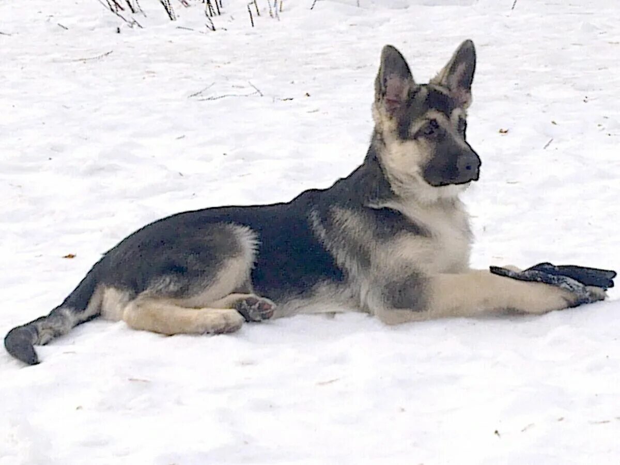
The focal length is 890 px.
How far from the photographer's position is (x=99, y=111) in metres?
9.41

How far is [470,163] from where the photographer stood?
4.59 m

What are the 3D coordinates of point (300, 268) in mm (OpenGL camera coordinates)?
(-50, -197, -4910)

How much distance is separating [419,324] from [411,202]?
26.9 inches

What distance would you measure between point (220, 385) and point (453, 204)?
1841mm

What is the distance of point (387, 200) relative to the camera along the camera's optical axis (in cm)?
486

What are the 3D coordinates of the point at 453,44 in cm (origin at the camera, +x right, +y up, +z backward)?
(187, 244, -1161)

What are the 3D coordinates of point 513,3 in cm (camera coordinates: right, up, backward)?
(303, 341, -1334)

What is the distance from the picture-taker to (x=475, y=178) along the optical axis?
15.2 feet

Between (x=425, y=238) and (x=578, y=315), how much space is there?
0.88 m

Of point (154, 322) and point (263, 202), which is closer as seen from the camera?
point (154, 322)

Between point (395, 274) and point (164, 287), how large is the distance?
48.3 inches

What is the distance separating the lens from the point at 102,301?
485 cm

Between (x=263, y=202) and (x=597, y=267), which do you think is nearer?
(x=597, y=267)

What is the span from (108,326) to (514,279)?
214 cm

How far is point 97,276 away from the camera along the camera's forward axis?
490 cm

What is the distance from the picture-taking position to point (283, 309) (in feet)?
16.0

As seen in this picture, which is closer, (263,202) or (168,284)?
(168,284)

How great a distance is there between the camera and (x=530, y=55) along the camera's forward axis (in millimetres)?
10875

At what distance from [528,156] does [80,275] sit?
397 cm

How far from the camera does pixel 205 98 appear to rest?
9898 mm
